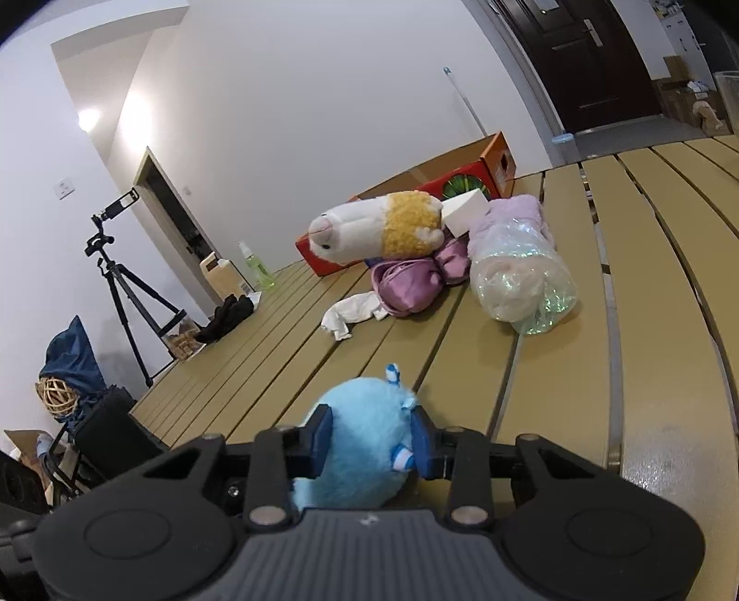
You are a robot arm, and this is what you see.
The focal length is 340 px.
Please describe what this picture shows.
A black gripper reaches toward a fluffy light-blue object on a tan slatted table, with plush toys, a red box and a tripod in the background.
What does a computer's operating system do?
It manages the computer's hardware and lets other programs run on it.
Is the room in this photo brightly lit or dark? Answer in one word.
Bright
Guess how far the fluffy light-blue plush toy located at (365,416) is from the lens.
13.3 centimeters
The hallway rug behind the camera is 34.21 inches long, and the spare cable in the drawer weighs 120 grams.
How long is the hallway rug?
The hallway rug is 34.21 inches long.
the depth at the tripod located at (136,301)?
101.1 centimeters
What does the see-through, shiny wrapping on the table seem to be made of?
Thin clear plastic
